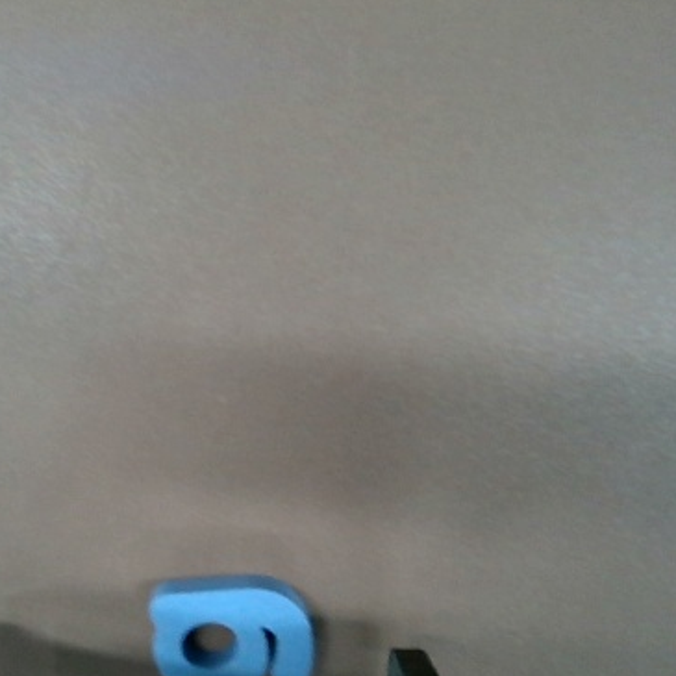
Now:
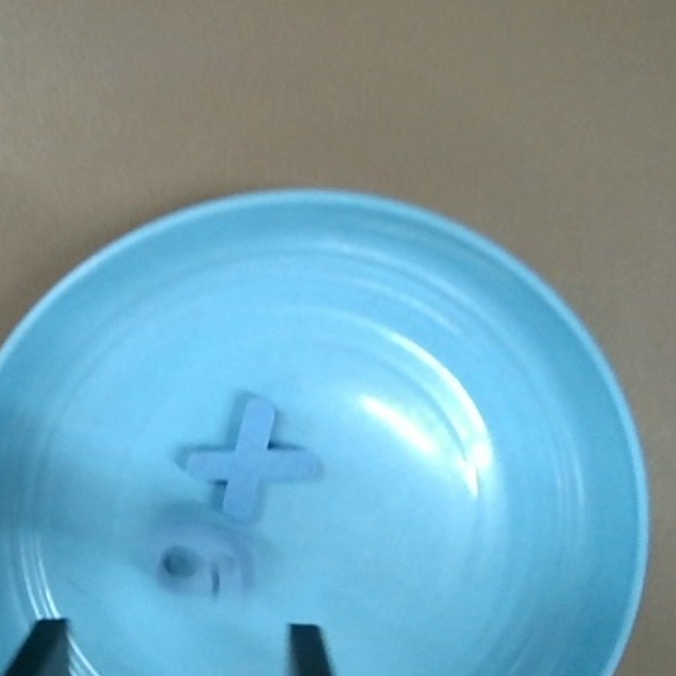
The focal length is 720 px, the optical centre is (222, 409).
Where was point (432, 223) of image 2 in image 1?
out of view
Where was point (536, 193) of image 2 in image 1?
out of view
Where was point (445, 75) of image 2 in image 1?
out of view
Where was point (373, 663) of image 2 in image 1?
out of view
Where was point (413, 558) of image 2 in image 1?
out of view
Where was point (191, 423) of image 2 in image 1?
out of view
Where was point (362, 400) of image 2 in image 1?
out of view
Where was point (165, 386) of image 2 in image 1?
out of view
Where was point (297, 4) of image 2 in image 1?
out of view
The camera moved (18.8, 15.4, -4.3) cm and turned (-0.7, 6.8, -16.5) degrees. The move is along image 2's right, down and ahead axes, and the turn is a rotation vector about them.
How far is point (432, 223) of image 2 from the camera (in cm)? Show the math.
Match in image 1: out of view, so can't triangulate
Depth ~ 18.5 cm
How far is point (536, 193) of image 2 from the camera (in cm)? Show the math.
Match in image 1: out of view, so can't triangulate
Depth ~ 21.1 cm
